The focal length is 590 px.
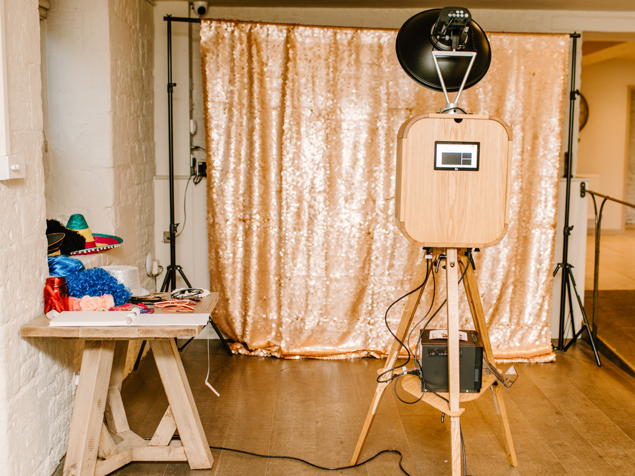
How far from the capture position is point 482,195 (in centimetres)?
189

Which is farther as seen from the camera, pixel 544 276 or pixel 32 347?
pixel 544 276

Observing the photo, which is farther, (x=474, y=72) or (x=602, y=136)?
(x=602, y=136)

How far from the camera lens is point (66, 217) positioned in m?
2.95

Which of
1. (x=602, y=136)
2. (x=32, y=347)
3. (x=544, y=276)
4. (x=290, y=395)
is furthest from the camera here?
(x=602, y=136)

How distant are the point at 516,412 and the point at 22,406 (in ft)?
6.95

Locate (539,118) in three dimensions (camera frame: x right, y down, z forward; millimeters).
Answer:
(1293, -695, 3396)

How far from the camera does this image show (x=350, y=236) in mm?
3487

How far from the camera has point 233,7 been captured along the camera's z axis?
365 centimetres

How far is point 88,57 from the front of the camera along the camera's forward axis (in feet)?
9.49

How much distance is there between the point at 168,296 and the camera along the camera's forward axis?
235cm

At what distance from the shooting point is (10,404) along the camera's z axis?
6.29 feet

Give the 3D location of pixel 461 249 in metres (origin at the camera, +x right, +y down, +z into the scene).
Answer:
(0.51, 0.04, 2.08)

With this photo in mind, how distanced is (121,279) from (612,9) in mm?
3281

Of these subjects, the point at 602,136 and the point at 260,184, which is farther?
the point at 602,136

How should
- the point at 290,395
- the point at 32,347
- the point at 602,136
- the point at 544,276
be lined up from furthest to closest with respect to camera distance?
the point at 602,136
the point at 544,276
the point at 290,395
the point at 32,347

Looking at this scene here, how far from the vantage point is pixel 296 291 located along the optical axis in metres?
3.55

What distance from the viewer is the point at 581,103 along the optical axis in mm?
7550

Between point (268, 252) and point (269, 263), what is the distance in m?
0.07

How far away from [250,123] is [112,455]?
76.0 inches

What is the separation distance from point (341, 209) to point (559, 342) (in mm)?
1646

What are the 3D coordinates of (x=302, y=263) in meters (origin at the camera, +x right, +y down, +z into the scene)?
(-0.09, 0.16, 3.52)

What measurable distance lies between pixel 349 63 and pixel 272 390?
1858mm
